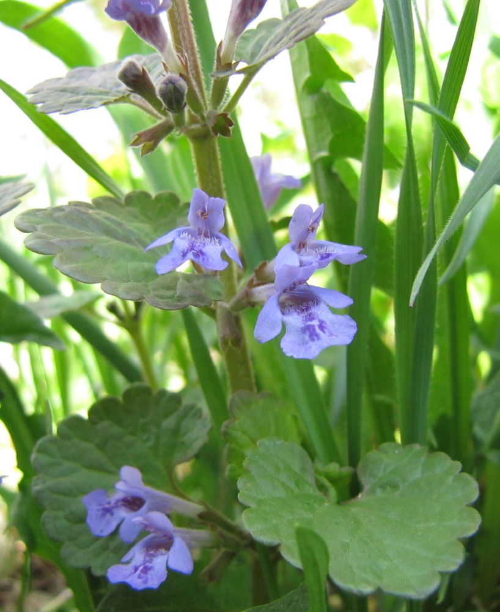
The segment joining the purple flower pair at (304, 295) and the green grass blade at (368, 248) has a length of 0.017m.
The flower petal at (314, 330) appears at a camera distance of 0.129m.
Of the green leaf at (371, 521) and the hairy green stem at (228, 275), the camera is closer to the green leaf.
